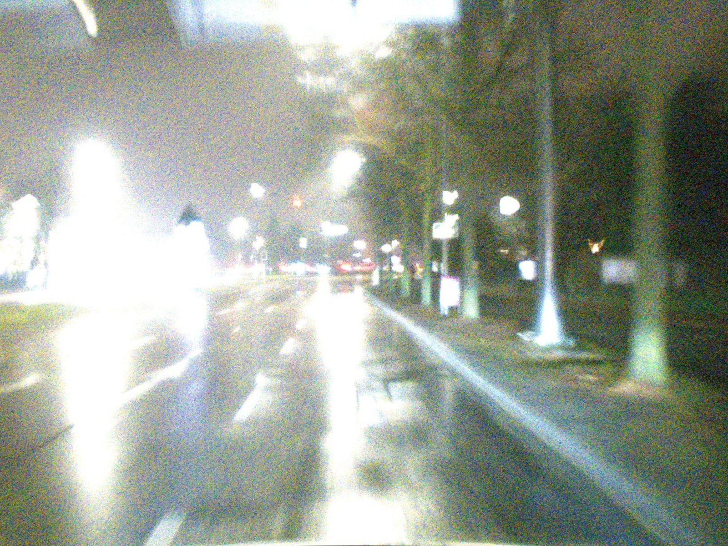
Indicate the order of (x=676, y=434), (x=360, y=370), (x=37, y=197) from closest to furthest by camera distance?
(x=676, y=434)
(x=360, y=370)
(x=37, y=197)

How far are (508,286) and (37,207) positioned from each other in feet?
121

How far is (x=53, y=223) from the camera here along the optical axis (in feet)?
187

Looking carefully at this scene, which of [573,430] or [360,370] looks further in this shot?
[360,370]

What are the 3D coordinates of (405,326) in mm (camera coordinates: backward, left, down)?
(-20877, -1176, 1449)

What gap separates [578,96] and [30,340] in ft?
48.2

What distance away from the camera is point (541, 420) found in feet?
24.1

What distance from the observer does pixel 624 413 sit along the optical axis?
721 cm

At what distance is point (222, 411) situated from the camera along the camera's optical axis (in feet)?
27.0

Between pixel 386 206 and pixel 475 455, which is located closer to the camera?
pixel 475 455

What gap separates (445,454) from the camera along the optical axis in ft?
21.1

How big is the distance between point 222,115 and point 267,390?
548 centimetres

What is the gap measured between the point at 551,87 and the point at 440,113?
190 inches

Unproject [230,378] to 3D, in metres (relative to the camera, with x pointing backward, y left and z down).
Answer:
(-10.41, 1.90, 1.43)

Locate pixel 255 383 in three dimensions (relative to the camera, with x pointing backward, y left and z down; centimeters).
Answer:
(-1012, 149, 146)

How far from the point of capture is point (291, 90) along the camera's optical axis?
12.8m

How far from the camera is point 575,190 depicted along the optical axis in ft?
94.4

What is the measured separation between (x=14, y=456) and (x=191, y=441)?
59.0 inches

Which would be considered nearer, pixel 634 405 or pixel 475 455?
pixel 475 455

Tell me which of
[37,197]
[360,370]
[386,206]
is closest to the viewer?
[360,370]

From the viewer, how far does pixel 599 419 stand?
690 cm

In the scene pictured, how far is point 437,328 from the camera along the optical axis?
17050 mm

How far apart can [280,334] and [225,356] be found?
4.31 meters
